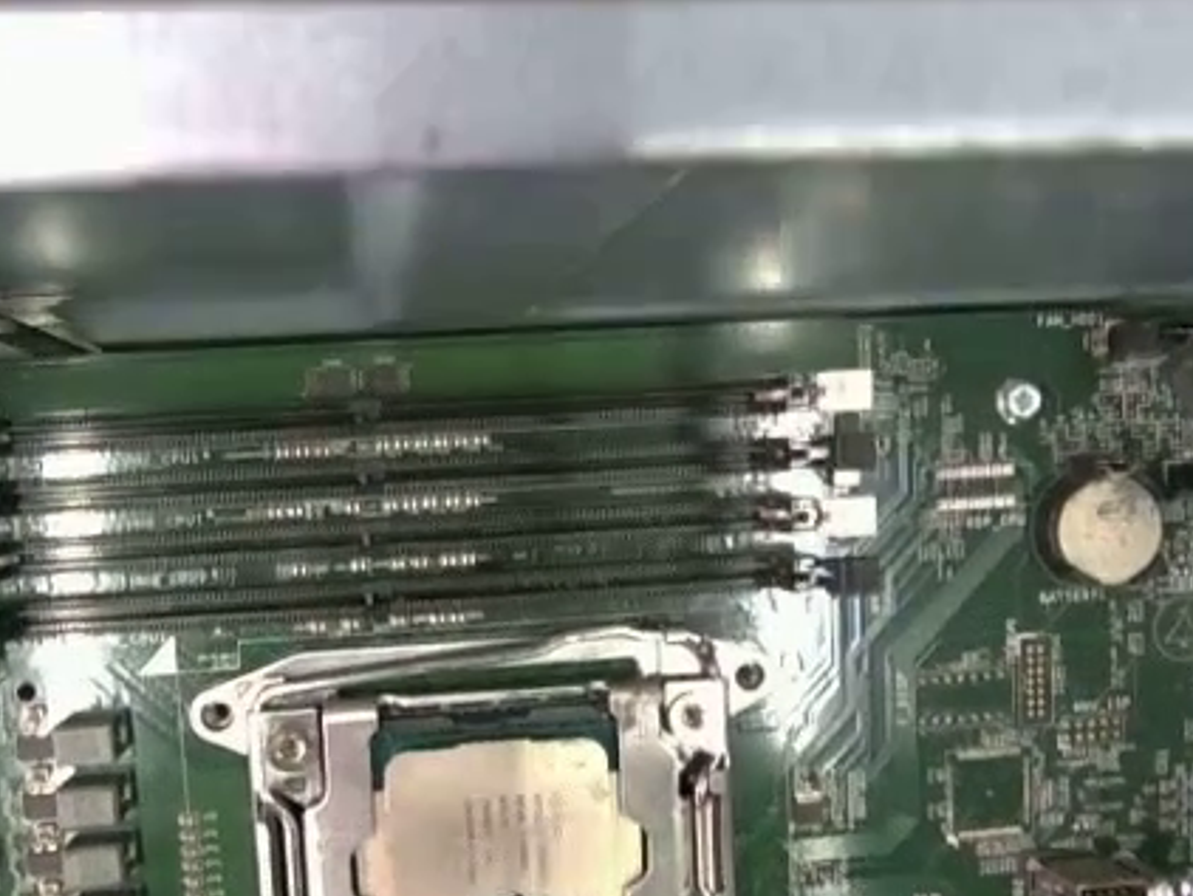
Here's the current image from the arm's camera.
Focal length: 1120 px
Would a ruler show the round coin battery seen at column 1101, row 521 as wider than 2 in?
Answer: no
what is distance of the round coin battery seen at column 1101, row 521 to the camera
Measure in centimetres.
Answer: approx. 20.2 cm
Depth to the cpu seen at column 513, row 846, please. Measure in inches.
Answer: approx. 7.7 in
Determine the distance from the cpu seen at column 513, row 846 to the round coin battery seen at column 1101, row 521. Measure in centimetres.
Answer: approx. 12.2 cm
